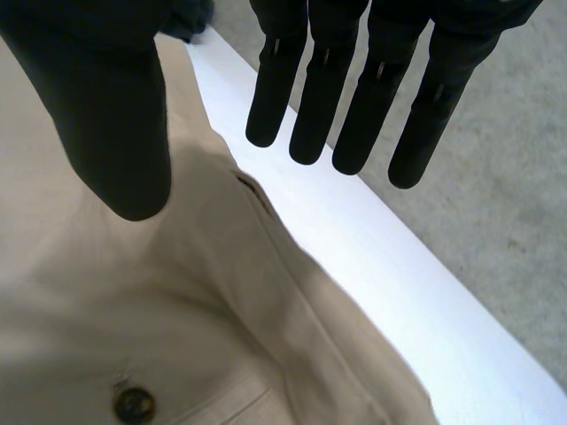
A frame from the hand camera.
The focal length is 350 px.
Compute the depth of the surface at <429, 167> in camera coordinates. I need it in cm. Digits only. 60
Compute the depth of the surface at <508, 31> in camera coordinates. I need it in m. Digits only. 0.51
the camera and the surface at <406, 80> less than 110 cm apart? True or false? True
